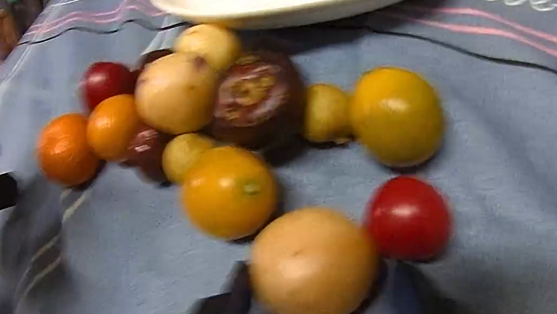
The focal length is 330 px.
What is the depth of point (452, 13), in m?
0.173
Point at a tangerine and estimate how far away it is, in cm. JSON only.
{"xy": [68, 161], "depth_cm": 15.2}
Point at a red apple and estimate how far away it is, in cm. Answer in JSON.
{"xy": [104, 80], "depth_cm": 16.9}
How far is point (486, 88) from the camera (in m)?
0.148
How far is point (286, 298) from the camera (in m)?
0.104
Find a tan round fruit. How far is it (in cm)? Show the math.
Location: (315, 261)
Edges: (251, 280), (375, 250)
Apparent size = sqrt((375 - 251)**2 + (280 - 250)**2) = 128 px
Physical size ~ 4.4 cm
Distance = focal length * physical size / apparent size = 330 * 4.4 / 128 = 11.3 cm
